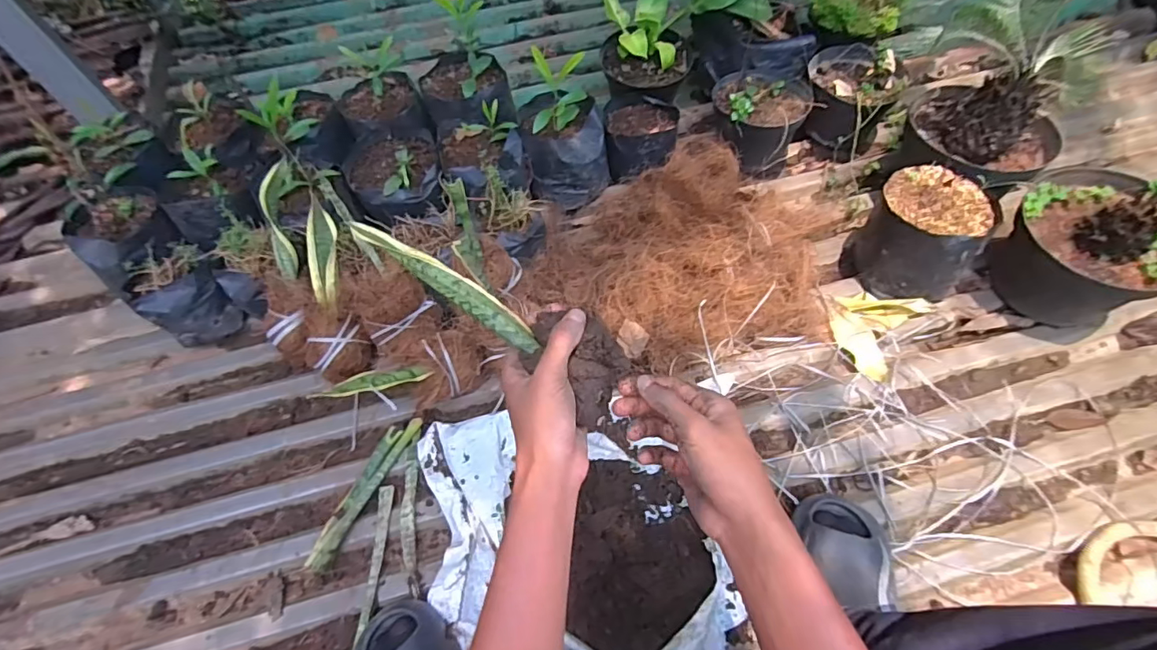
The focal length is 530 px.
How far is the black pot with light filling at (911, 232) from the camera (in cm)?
82.0
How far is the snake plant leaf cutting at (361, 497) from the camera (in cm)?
72.8
